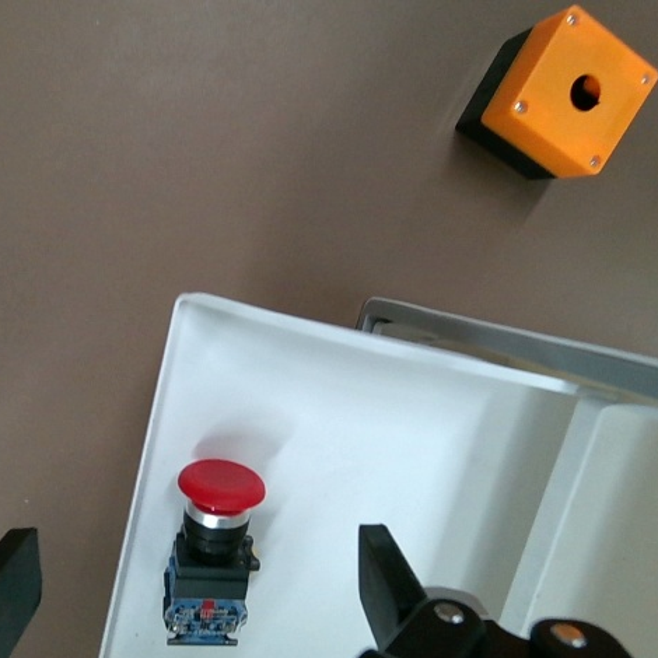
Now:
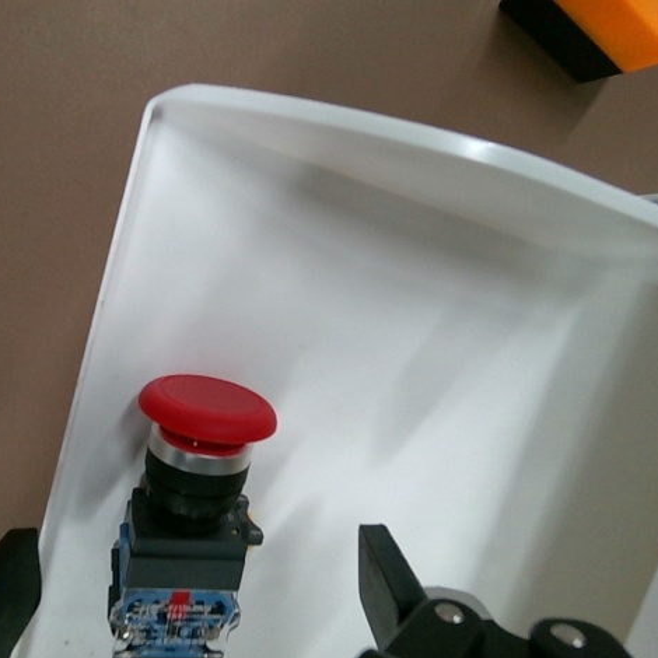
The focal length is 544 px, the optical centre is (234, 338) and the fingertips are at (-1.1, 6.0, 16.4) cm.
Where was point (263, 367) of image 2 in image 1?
[260, 451]
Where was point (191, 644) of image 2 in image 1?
[216, 634]
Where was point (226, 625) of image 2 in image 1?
[238, 622]
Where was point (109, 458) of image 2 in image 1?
[161, 514]
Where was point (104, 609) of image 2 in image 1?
[160, 612]
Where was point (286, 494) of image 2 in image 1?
[279, 534]
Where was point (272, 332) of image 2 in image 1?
[264, 429]
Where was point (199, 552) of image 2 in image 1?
[218, 576]
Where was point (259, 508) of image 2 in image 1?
[261, 543]
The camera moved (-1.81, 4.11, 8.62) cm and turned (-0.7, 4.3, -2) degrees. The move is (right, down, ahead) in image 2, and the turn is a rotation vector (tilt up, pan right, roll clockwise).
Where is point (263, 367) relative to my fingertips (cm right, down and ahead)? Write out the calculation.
Match in image 1: (260, 451)
Lens distortion: small
With the camera's turn undone = (260, 451) rotated by (0.7, -4.3, 2) degrees = (215, 444)
Disparity in y = 444 − 367 = 77 px
Pixels from centre = 444 − 338 = 106 px
Depth = (focal length × move down − pixels from centre × move ahead) ÷ disparity = (544 × 4.11 − 106 × 8.62) ÷ 77 = (2235.84 − 913.72) ÷ 77 = 1322.12 ÷ 77 = 17.2 cm
Right of the camera = (x − centre x) × depth ÷ focal length = (263 − 234) × 17.2 ÷ 544 = 0.9 cm
Down from the camera = (y − centre y) × depth ÷ focal length = (367 − 338) × 17.2 ÷ 544 = 0.9 cm
From the fingertips = (right, down, depth) − fingertips = (0.9, 0.9, 17.2) − (-1.1, 6.0, 16.4) = (2.0, -5.1, 0.8) cm
Between the fingers? no
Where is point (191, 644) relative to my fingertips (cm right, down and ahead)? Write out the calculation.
Match in image 1: (216, 634)
Lens distortion: small
With the camera's turn undone = (216, 634) rotated by (0.7, -4.3, 2) degrees = (165, 626)
Disparity in x = 165 − 191 = -26 px
Pixels from centre = 165 − 234 = -69 px
Depth = (focal length × move right − pixels from centre × move ahead) ÷ disparity = (544 × (-1.81) − (-69) × 8.62) ÷ (-26) = (-984.64 − (-594.78)) ÷ (-26) = -389.86 ÷ (-26) = 15.0 cm
Right of the camera = (x − centre x) × depth ÷ focal length = (191 − 234) × 15.0 ÷ 544 = -1.2 cm
Down from the camera = (y − centre y) × depth ÷ focal length = (644 − 338) × 15.0 ÷ 544 = 8.4 cm
From the fingertips = (right, down, depth) − fingertips = (-1.2, 8.4, 15.0) − (-1.1, 6.0, 16.4) = (-0.1, 2.4, -1.4) cm
Between the fingers? no
